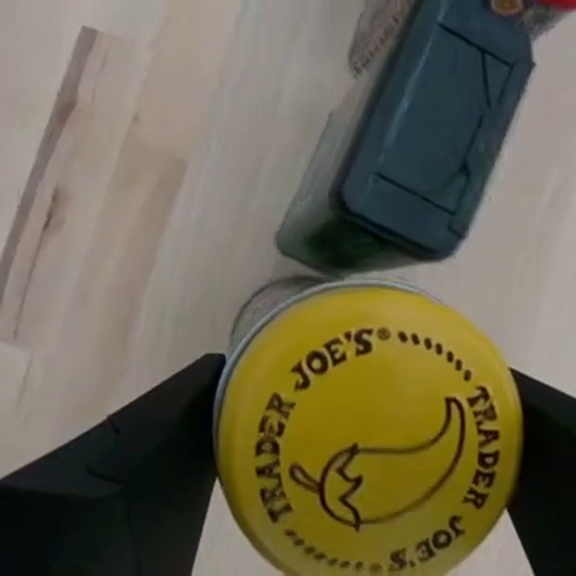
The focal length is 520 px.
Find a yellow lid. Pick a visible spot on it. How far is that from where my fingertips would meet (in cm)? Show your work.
Where the fingertips would meet: pixel (356, 381), depth: about 10.9 cm
Yellow lid: pixel (372, 416), depth: about 8.0 cm
Forward = object depth - fingertip depth = 8.0 - 10.9 = -2.9 cm
Right of the fingertips: about 0.0 cm
Down from the fingertips: about 0.1 cm
Total distance = sqrt(forward^2 + right^2 + down^2) = sqrt((-2.9)^2 + 0.0^2 + 0.1^2) = 2.9 cm
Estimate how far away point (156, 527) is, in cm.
6.8
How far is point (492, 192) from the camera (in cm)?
20.6
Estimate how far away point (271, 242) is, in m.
0.19
